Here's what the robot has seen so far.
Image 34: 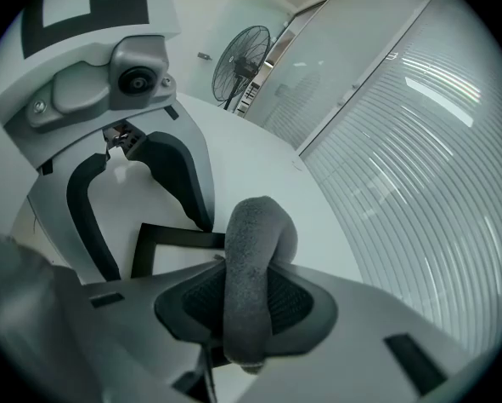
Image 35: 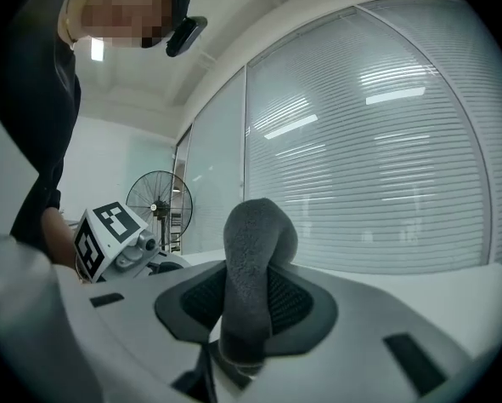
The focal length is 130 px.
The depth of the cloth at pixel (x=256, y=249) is 0.088 meters.
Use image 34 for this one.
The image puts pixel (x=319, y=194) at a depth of 0.362 meters.
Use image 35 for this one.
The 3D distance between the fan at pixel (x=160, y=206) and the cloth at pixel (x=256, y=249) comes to 1.327 meters.
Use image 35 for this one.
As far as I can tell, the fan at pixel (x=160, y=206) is 1.080 meters from the camera.
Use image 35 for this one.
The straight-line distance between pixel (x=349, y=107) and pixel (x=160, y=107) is 3.114 meters.
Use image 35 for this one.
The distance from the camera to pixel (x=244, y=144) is 0.737 meters.
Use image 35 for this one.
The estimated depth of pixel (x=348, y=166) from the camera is 0.376 meters.
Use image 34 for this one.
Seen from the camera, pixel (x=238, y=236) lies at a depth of 0.093 meters.
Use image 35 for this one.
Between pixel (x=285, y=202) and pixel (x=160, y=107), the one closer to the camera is pixel (x=285, y=202).
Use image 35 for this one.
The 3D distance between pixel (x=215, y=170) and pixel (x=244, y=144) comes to 0.330 meters.
